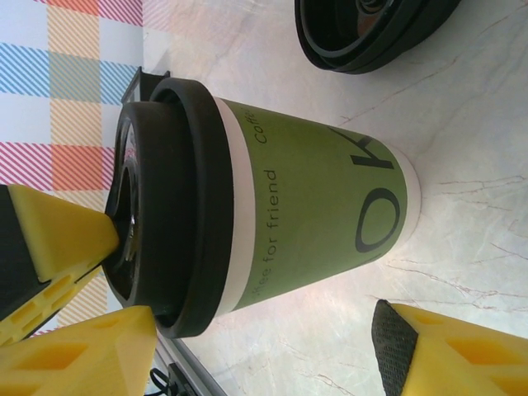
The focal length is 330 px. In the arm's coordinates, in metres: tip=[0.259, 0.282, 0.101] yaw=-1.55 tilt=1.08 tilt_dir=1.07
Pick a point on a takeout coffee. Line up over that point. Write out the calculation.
Takeout coffee: at (313, 206)
Going straight down, the gripper lands at: (445, 277)
Gap right in the image ~ -0.001 m
Gap up in the image ~ 0.032 m
Image right, in the arm's axes = (cos(yaw), sin(yaw)) = (cos(-1.55), sin(-1.55)) = (0.021, -1.000)
Image up, in the arm's axes = (-sin(yaw), cos(yaw)) = (1.000, 0.021)
Move = gap right * image right + gap up * image up = -0.001 * (0.021, -1.000) + 0.032 * (1.000, 0.021) = (0.032, 0.002) m
Goal = tip + move = (0.259, 0.282) + (0.032, 0.002) = (0.291, 0.284) m
Length of the move = sqrt(0.032**2 + 0.002**2) = 0.032 m
Lined up before moving (within 0.02 m)? 0.032 >= 0.02, so no
